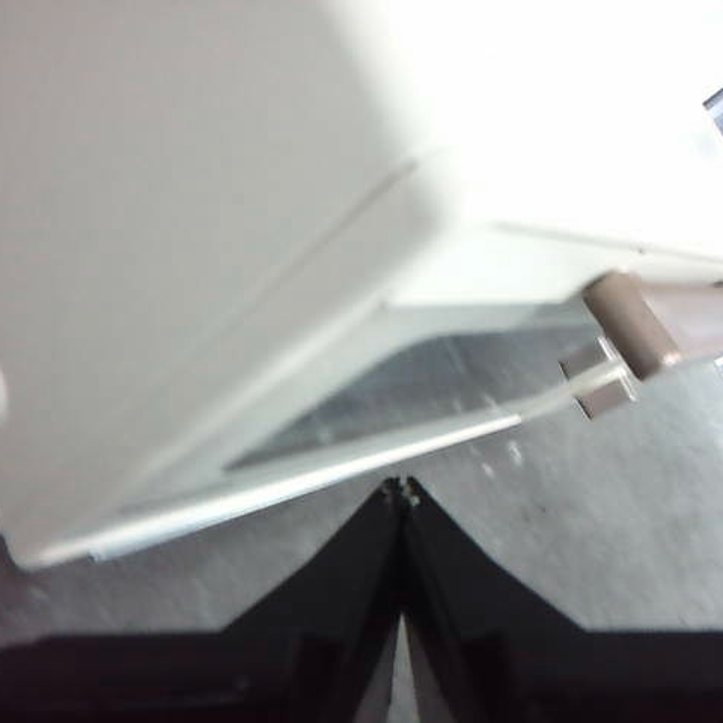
[request] Does the TCP fall short of the beige bar handle near (669, 320) after 4 centimeters along its heading?
[reply] yes
[request] how much do i slide the jaws over and up or down so they're lined up on the beige bar handle near (669, 320)
Report lengths in cm.
[reply] right: 6.9 / up: 1.9
